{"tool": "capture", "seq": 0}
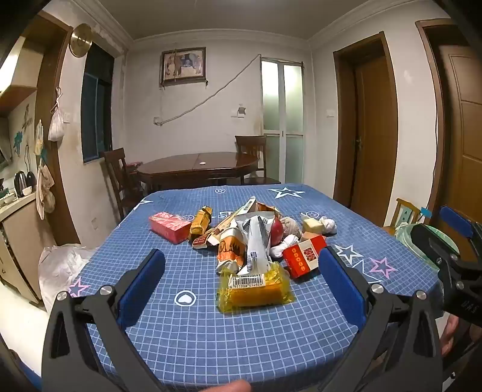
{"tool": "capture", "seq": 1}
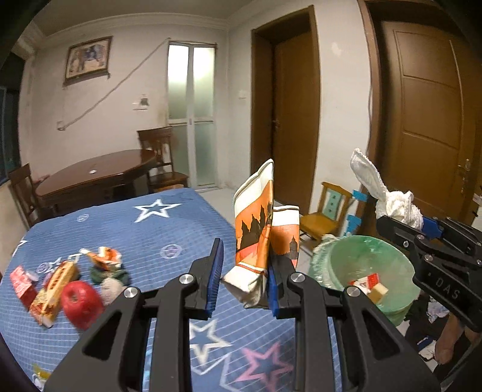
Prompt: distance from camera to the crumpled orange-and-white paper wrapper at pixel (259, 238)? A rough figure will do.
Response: 0.1 metres

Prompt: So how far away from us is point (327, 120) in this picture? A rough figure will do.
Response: 1.2 metres

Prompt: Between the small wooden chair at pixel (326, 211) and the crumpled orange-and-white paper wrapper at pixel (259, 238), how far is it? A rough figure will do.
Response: 1.4 metres

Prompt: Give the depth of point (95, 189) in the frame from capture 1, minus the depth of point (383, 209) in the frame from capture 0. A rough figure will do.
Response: -0.8 metres

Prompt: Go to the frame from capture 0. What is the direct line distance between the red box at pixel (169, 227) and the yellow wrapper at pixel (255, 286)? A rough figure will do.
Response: 0.3 metres

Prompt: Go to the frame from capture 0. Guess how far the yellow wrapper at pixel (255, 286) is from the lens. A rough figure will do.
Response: 0.2 metres

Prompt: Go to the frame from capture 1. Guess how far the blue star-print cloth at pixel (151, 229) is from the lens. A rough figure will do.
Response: 0.4 metres

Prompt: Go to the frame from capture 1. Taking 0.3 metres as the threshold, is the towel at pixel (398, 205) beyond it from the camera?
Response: No

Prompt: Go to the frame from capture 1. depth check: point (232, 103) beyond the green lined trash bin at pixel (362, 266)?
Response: Yes

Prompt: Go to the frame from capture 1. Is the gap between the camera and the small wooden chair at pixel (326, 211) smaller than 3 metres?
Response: Yes

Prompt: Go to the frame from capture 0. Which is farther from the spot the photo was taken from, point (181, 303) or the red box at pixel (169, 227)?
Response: The red box at pixel (169, 227)

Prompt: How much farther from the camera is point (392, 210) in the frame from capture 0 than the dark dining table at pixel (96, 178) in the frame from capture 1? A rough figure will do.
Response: 0.5 metres

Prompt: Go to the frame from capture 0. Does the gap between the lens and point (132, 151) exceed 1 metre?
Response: Yes

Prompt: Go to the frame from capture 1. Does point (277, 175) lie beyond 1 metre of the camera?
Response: Yes

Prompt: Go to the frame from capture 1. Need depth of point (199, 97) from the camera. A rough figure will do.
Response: 2.1 metres

